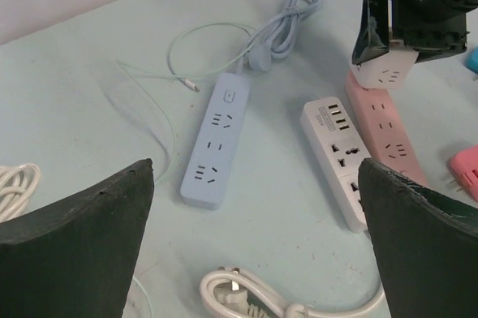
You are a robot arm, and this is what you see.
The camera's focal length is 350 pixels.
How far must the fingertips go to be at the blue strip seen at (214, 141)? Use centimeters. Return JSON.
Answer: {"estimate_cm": 25.2}
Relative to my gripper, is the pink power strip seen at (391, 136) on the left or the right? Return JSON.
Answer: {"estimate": "right"}
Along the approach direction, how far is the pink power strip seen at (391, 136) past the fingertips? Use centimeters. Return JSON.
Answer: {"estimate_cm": 17.3}
